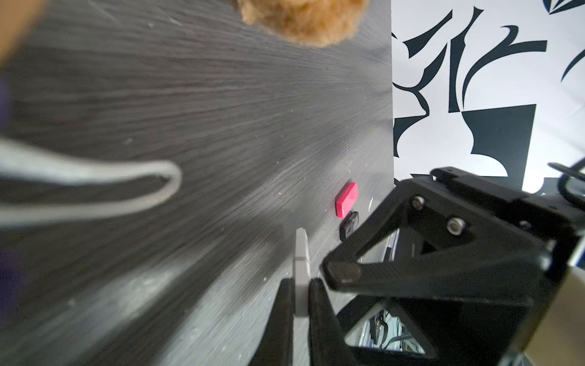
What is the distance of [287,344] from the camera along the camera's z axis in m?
0.06

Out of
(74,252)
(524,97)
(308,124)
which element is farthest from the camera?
(524,97)

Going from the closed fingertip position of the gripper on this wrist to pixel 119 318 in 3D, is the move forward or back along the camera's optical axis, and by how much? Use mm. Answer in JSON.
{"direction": "back", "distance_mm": 30}

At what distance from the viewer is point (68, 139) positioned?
0.179 feet

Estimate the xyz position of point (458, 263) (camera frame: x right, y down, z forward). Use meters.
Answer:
(0.065, 0.033, 0.083)

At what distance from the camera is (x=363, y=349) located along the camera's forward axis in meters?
0.10

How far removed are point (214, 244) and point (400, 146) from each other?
65.5cm

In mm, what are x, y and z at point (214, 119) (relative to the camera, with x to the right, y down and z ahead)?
(-38, -24, 92)

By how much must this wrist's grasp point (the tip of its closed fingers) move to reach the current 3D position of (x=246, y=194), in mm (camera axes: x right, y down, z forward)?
(-28, -41, 15)

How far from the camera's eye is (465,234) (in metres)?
0.09

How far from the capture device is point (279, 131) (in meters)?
0.13

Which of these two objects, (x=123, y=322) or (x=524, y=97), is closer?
(x=123, y=322)

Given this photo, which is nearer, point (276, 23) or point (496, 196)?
point (276, 23)

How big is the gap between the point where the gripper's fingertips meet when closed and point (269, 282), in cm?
4.0

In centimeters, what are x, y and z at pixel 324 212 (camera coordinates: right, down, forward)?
(2.6, 3.3, 19.9)

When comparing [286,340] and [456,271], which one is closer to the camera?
[286,340]

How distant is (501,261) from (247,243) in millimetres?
112

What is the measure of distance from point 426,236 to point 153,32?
0.15 meters

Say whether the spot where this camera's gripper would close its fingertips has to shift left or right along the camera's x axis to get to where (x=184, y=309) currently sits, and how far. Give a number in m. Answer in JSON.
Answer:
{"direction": "left", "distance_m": 0.047}

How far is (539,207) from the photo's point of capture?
89 millimetres

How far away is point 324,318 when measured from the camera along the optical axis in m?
0.07

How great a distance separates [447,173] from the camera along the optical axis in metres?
0.12

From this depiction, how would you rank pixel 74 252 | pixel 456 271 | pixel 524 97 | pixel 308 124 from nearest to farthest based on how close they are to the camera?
pixel 74 252
pixel 456 271
pixel 308 124
pixel 524 97

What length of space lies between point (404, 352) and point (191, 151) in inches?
5.31

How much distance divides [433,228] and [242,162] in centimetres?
10.6

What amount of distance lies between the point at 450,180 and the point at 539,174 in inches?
24.66

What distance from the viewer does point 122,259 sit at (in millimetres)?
65
